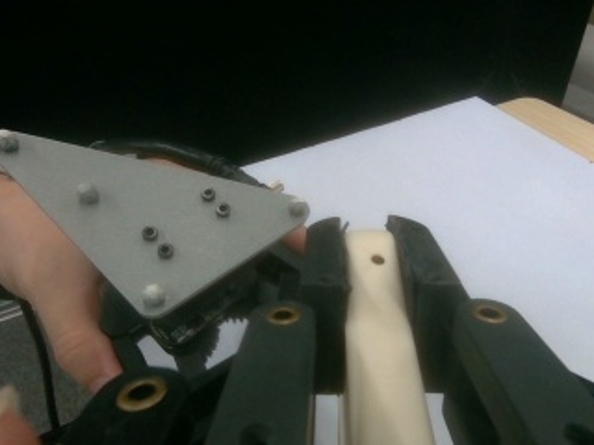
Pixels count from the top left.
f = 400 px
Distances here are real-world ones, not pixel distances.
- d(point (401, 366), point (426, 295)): 1.4 cm.
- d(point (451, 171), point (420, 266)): 38.3 cm.
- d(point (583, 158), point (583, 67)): 208.7 cm.
